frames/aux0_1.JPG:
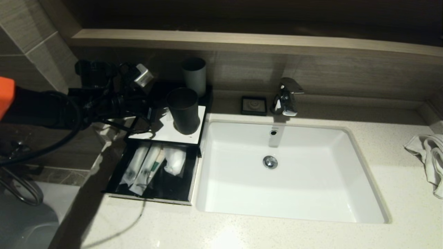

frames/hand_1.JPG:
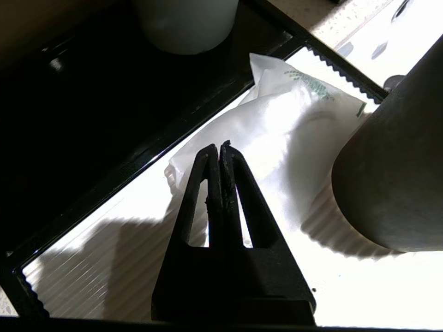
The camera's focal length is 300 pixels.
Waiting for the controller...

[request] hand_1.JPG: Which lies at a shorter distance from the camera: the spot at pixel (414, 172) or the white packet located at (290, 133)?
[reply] The spot at pixel (414, 172).
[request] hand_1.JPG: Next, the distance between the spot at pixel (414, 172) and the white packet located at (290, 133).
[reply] 5.7 cm.
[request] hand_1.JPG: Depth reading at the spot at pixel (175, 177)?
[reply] 14.6 cm.
